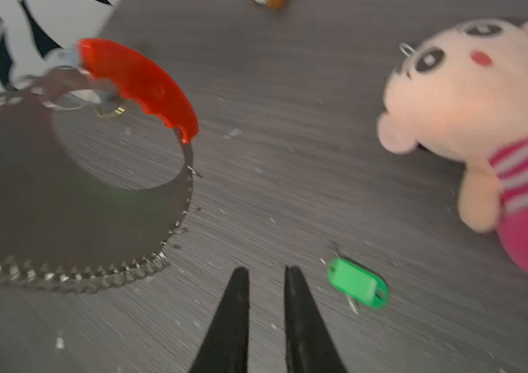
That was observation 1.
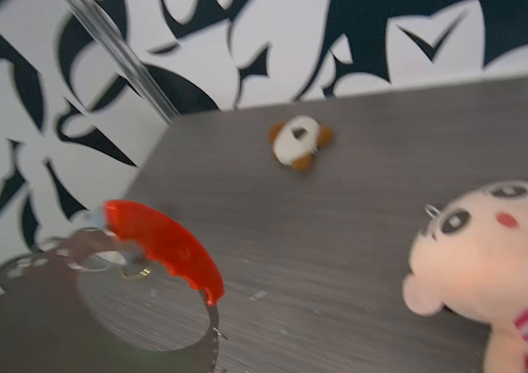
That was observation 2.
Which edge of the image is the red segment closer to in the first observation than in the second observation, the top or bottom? top
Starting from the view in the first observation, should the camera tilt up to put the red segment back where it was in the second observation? yes
